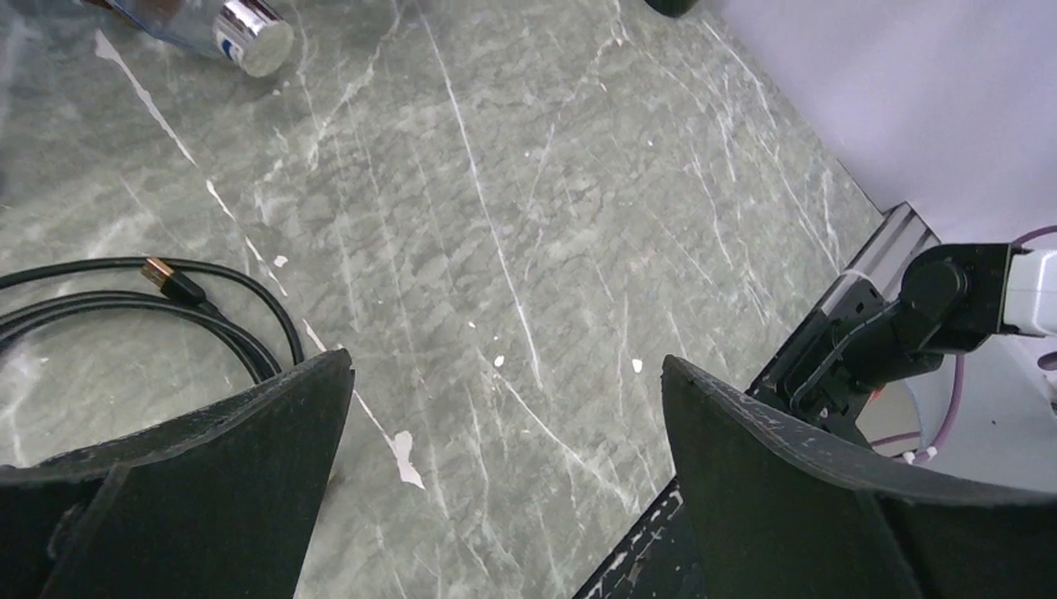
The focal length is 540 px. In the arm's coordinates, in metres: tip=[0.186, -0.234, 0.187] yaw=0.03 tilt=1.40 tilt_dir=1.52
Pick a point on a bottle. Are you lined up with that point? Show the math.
Bottle: pixel (232, 30)
Going straight down, the gripper lands at: (380, 472)
Offset right in the image ≈ -0.116 m
Offset up in the image ≈ 0.188 m
Image right, in the arm's axes = (cos(yaw), sin(yaw)) = (cos(0.03), sin(0.03)) = (1.000, 0.030)
Image up, in the arm's axes = (-sin(yaw), cos(yaw)) = (-0.030, 1.000)
Move = offset right * image right + offset up * image up = -0.116 * (1.000, 0.030) + 0.188 * (-0.030, 1.000) = (-0.122, 0.185) m
Goal = tip + move = (0.186, -0.234) + (-0.122, 0.185) = (0.064, -0.049) m
Length of the move = sqrt((-0.122)^2 + 0.185^2) = 0.222 m
Lined up (within 0.02 m)? 0.222 >= 0.02, so no
